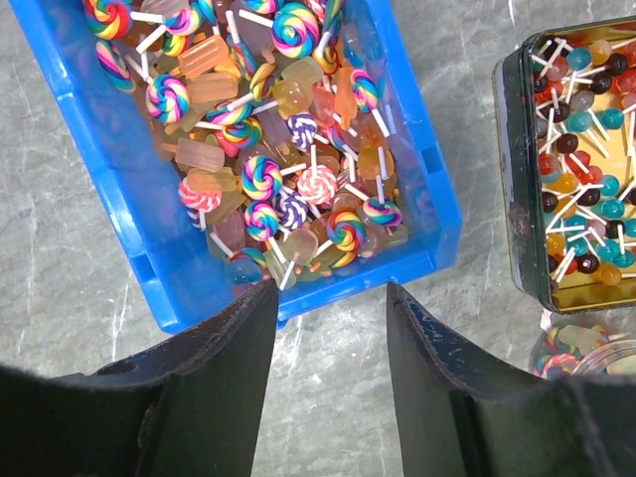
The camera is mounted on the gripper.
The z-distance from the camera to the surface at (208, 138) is 26.4 cm.
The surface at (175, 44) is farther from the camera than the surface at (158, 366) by 15.5 cm.
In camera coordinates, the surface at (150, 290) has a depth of 20.6 cm.
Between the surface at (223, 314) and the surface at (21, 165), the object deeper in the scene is the surface at (21, 165).
